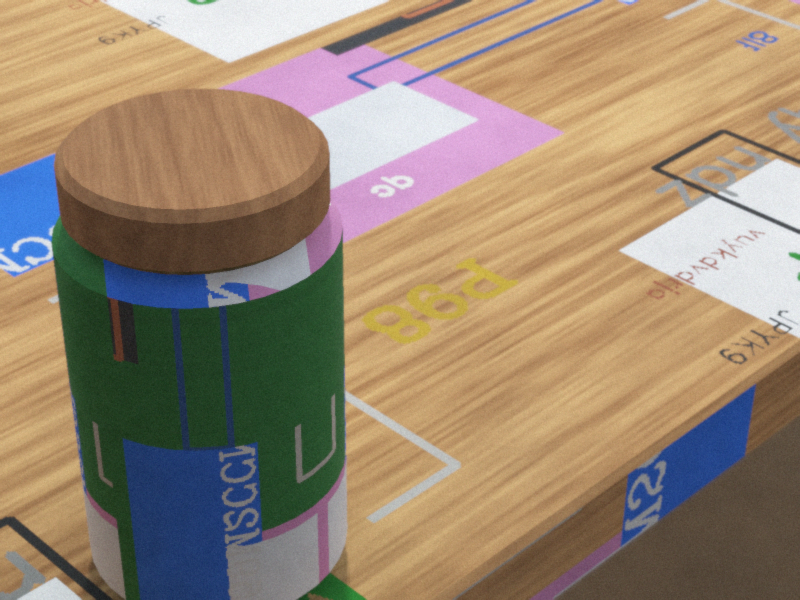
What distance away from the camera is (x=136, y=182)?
326 mm

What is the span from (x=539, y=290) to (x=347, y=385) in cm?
7.5

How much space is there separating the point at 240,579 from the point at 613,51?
0.338 m

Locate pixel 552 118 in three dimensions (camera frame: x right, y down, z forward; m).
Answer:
(0.055, -0.065, 0.592)

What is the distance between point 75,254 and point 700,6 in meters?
0.406

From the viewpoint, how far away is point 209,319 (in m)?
0.327

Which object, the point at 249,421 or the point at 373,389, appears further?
the point at 373,389

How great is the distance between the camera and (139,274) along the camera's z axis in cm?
32.7

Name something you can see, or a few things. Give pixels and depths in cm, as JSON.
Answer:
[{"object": "jar", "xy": [204, 344], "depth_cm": 33.0}]

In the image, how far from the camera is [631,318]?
0.485 metres

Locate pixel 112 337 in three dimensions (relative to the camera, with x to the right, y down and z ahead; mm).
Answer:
(-58, 8, 333)

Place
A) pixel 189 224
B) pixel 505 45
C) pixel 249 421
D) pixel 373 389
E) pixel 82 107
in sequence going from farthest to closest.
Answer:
pixel 505 45
pixel 82 107
pixel 373 389
pixel 249 421
pixel 189 224

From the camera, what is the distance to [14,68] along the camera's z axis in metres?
0.624

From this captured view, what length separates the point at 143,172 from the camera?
1.081 feet

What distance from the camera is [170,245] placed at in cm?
32.0

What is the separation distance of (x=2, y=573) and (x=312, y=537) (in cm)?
7.9

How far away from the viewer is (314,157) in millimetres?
335

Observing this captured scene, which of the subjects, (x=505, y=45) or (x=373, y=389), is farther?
(x=505, y=45)
